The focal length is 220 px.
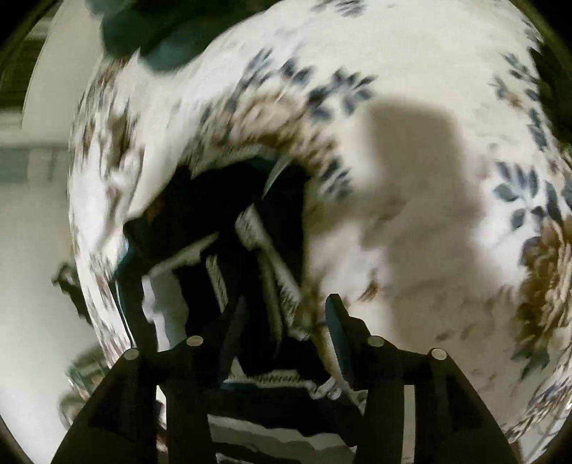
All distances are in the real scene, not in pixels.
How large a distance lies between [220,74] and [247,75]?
0.041 m

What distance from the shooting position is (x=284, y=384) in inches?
7.14

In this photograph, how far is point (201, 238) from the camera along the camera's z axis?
20.7cm

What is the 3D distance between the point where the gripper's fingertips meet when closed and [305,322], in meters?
0.051

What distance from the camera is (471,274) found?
112mm

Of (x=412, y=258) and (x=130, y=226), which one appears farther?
(x=130, y=226)

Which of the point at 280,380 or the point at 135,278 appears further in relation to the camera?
the point at 135,278

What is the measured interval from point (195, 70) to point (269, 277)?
265 millimetres

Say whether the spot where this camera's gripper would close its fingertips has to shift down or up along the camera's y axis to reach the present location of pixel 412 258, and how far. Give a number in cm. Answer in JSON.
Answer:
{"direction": "up", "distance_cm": 2.8}

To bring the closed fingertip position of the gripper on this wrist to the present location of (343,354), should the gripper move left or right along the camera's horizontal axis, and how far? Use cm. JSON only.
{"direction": "right", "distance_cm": 2.1}

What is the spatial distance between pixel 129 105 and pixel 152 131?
0.146 meters

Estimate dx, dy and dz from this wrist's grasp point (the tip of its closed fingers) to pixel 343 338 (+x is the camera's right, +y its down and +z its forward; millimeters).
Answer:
(21, 0, -50)

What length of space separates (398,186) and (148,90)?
1.248ft

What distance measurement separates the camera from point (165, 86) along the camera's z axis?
0.717 ft

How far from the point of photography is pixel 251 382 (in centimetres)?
19.6

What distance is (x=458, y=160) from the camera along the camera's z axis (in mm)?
109

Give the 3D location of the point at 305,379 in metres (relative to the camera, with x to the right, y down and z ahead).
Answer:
(0.018, 0.122, 0.173)

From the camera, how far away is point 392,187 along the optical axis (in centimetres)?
13.3

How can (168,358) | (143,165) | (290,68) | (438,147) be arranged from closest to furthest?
1. (168,358)
2. (438,147)
3. (290,68)
4. (143,165)

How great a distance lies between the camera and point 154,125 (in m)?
0.231

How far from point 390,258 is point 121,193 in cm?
37.5

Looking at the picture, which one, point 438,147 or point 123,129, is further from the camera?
point 123,129

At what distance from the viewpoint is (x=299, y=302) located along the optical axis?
0.170 meters

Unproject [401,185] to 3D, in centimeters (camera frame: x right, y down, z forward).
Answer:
(7.8, -4.0, 13.0)

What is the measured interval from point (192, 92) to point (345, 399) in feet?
1.192

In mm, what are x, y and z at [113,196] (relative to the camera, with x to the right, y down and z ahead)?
(-280, -79, 273)

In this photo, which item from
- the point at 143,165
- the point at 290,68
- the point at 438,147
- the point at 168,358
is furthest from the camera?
the point at 143,165
